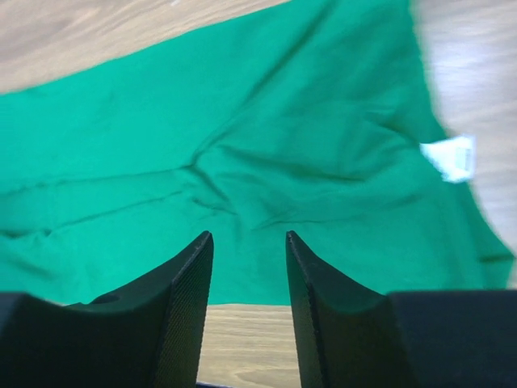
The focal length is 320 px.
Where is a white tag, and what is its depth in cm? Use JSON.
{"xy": [451, 155], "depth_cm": 21.1}
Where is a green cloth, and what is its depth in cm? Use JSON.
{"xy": [262, 124], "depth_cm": 24.7}
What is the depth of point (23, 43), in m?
0.331
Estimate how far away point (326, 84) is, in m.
0.223
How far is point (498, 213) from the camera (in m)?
0.216
